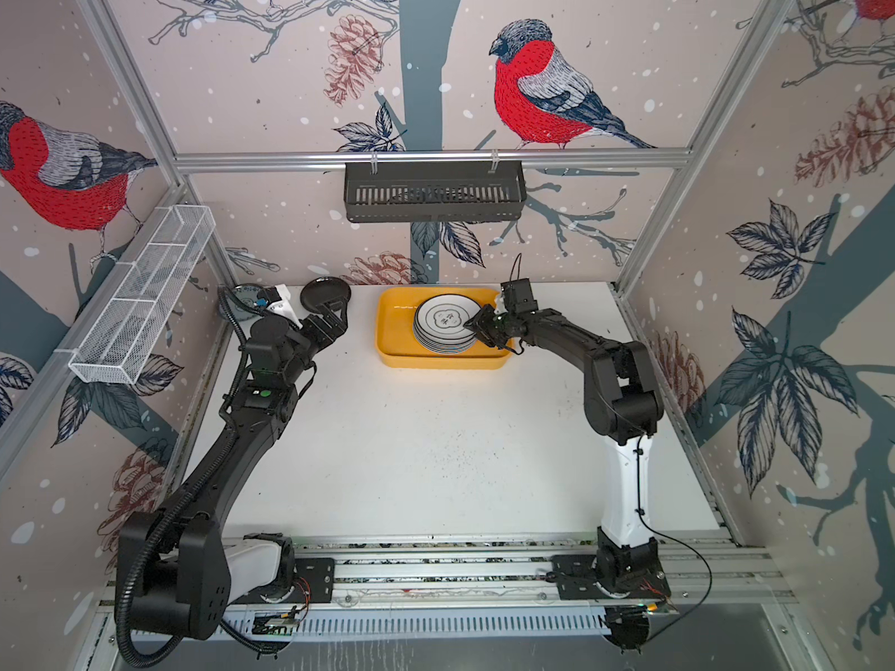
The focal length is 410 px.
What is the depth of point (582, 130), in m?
0.923
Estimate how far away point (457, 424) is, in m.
0.940
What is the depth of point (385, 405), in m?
0.980
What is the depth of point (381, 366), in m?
1.037
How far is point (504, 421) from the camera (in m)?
0.949
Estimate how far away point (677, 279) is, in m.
1.005
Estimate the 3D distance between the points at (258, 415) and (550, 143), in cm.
85.4
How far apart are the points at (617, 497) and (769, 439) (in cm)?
37.3
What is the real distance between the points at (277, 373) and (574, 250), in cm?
93.0
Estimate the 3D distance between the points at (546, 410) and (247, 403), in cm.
68.3
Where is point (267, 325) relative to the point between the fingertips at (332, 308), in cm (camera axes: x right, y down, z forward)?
-6.4, 3.2, -18.8
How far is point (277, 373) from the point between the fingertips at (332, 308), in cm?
22.4
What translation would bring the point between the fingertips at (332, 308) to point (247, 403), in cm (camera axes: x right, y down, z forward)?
-8.5, 14.6, -21.1
